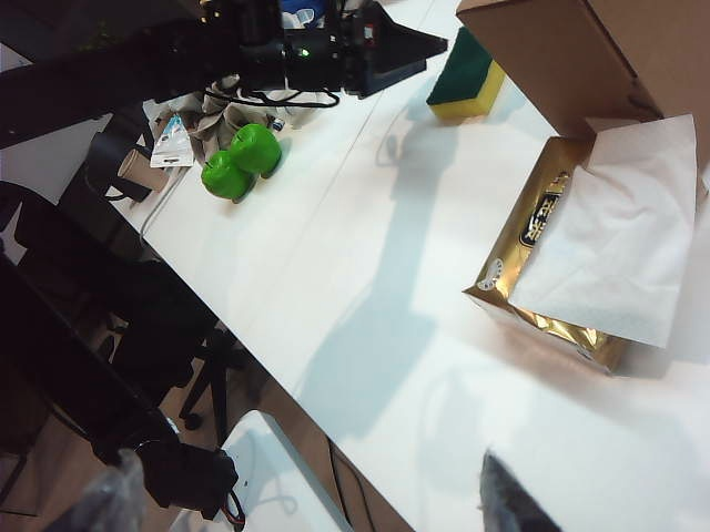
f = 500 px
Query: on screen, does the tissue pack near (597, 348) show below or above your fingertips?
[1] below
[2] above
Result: 2
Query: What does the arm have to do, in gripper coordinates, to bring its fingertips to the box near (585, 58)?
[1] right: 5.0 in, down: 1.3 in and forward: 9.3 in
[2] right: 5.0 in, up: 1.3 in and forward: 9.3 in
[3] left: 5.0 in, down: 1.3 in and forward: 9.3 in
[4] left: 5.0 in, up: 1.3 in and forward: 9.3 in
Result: 2
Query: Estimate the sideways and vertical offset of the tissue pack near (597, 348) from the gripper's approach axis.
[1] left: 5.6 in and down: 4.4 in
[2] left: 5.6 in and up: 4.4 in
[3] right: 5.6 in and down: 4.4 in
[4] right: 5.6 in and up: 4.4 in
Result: 3
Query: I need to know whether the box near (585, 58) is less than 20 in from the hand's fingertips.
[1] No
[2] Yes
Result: 2
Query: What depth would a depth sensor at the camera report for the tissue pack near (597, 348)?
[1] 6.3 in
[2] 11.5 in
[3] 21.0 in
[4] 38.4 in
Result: 2
